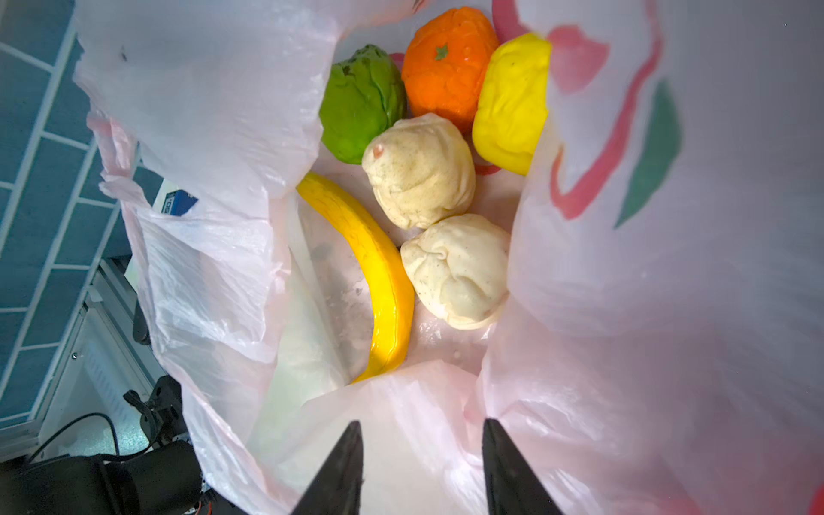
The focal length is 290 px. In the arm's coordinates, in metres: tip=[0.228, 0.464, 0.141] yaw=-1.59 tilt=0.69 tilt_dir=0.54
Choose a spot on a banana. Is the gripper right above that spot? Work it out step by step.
Banana: at (374, 276)
Spot straight below the gripper: (483, 361)
Offset right in the image ≈ -0.069 m
Offset up in the image ≈ 0.056 m
Image right, in the arm's axes = (cos(yaw), sin(yaw)) = (cos(-1.59), sin(-1.59)) = (-0.019, -1.000)
Image up, in the arm's axes = (-sin(yaw), cos(yaw)) = (1.000, -0.019)
Move = offset right × image right + offset up × image up = -0.069 × (-0.019, -1.000) + 0.056 × (1.000, -0.019) = (0.057, 0.068) m
Target = tip + move = (0.228, 0.464) + (0.057, 0.068) = (0.285, 0.532) m
Length of the move = √(0.057² + 0.068²) = 0.089 m
Lined up (within 0.02 m)? 0.089 ≥ 0.02, so no
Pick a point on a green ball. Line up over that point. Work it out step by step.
Green ball: at (360, 102)
Spot straight below the gripper: (483, 361)
Offset right in the image ≈ -0.062 m
Offset up in the image ≈ 0.158 m
Image right, in the arm's axes = (cos(yaw), sin(yaw)) = (cos(-1.59), sin(-1.59)) = (-0.019, -1.000)
Image up, in the arm's axes = (-sin(yaw), cos(yaw)) = (1.000, -0.019)
Move = offset right × image right + offset up × image up = -0.062 × (-0.019, -1.000) + 0.158 × (1.000, -0.019) = (0.159, 0.059) m
Target = tip + move = (0.228, 0.464) + (0.159, 0.059) = (0.387, 0.523) m
Length of the move = √(0.159² + 0.059²) = 0.170 m
Lined up before moving (within 0.02 m)? 0.170 ≥ 0.02, so no
